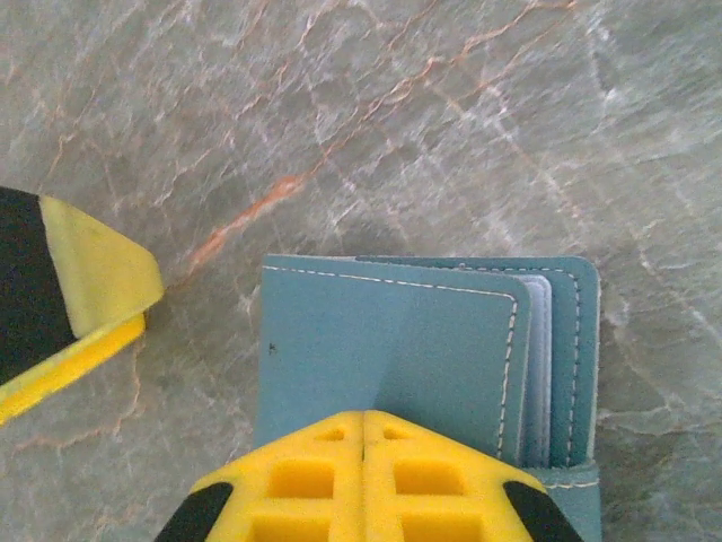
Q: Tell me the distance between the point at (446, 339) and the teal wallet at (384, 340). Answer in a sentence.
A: It's about 0.015 m.
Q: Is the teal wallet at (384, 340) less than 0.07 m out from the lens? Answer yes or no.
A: No
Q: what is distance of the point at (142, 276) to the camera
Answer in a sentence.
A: The camera is 0.128 m from the point at (142, 276).
